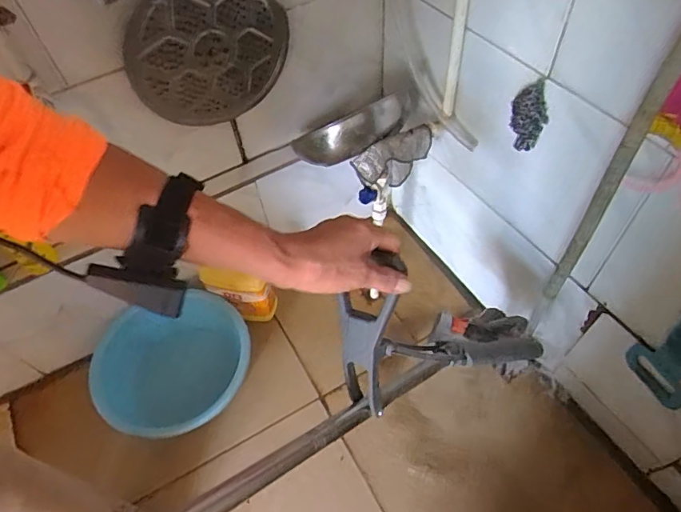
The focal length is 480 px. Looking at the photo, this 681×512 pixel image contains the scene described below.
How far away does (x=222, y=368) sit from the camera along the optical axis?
1.045 m

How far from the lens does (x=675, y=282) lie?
2.208 feet

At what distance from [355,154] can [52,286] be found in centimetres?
68.5

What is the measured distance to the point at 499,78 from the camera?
78.0cm

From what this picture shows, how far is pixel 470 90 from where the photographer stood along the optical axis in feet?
2.763

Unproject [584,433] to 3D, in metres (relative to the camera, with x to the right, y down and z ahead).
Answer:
(0.467, 0.338, 0.925)

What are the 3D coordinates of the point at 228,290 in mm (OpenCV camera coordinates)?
(-242, 73, 1041)

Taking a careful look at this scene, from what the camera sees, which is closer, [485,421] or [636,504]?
[636,504]

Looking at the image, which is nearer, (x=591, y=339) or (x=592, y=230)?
(x=592, y=230)

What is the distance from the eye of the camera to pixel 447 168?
39.50 inches

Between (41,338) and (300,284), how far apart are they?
0.900 m

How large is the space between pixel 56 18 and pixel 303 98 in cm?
47.1

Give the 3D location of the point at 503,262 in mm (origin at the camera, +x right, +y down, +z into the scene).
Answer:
(341, 14, 1011)

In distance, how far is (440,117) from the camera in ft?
3.033

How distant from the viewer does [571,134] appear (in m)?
0.716

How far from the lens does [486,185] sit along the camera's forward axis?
930 millimetres

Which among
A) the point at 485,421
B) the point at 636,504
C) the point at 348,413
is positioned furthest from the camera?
the point at 485,421

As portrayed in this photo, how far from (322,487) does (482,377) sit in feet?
1.335

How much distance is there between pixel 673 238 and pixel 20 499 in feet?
2.803

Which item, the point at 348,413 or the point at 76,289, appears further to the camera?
the point at 76,289

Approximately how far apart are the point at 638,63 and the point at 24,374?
4.065 ft

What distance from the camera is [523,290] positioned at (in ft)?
3.290

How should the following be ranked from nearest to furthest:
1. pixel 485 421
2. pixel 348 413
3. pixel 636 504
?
pixel 348 413 → pixel 636 504 → pixel 485 421
